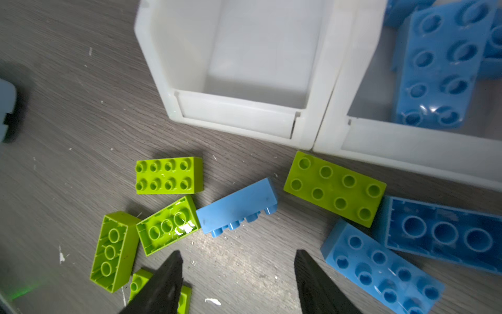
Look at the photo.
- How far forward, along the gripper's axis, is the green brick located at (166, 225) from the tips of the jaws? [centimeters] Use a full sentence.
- Along where the gripper points, the separation between its tips and the green brick located at (166, 225) is 6.7 centimeters.
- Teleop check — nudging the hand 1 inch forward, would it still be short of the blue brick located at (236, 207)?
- yes
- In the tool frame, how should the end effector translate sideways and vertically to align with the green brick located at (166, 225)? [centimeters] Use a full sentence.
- The gripper should go 7.1 centimeters to the left and 4.8 centimeters down.
